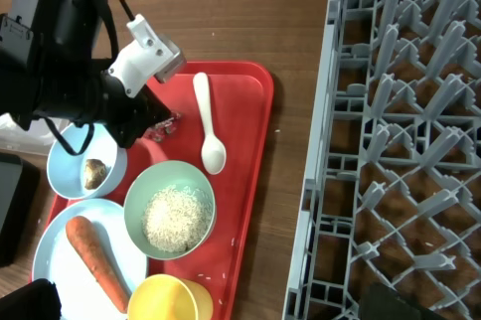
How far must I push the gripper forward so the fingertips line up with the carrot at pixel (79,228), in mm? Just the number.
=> 288
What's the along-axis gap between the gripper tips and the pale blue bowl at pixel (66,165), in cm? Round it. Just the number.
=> 35
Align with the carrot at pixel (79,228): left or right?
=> left
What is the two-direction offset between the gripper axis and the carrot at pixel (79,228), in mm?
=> left 172 and down 166
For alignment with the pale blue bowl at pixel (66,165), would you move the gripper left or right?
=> left
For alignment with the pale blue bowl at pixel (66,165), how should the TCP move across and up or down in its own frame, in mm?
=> left 204 and down 103
